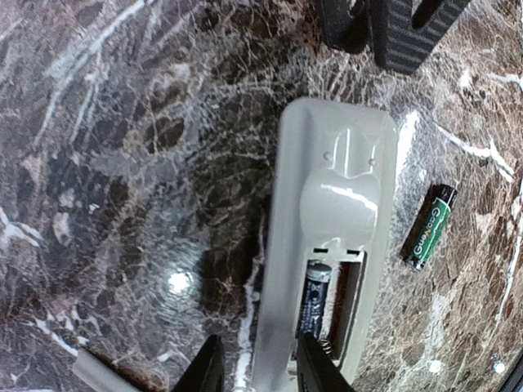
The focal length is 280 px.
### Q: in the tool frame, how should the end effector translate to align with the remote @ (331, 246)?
2.5 centimetres to the right, then 3.2 centimetres up

